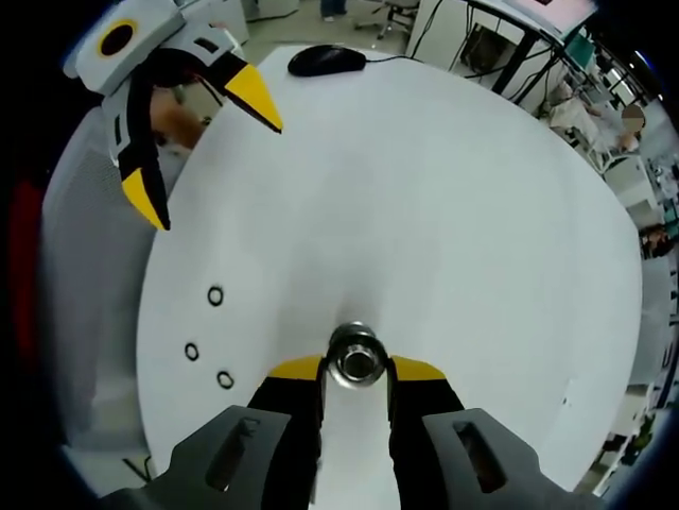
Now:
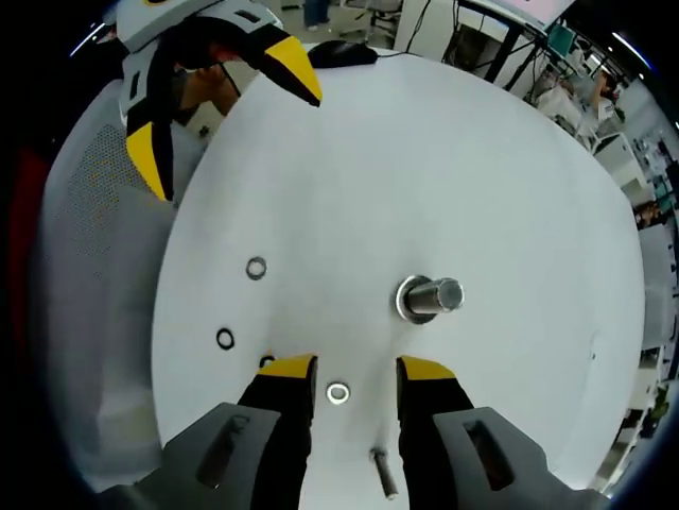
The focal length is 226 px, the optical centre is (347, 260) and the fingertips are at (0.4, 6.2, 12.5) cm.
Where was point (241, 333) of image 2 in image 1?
[204, 347]
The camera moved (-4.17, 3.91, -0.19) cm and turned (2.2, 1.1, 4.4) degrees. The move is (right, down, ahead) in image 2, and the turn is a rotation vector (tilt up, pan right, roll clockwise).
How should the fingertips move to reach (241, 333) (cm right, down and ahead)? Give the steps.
Same point in image 1: (204, 347)
Lens distortion: too large to triangulate
Estimated depth ≈ 16.2 cm
Right of the camera ≈ -8.6 cm
Down from the camera ≈ 5.9 cm
From the fingertips = (right, down, depth) − fingertips = (-8.6, 5.9, 16.2) − (0.4, 6.2, 12.5) = (-9.0, -0.3, 3.7) cm
Would closing now pinch that exact spot? no
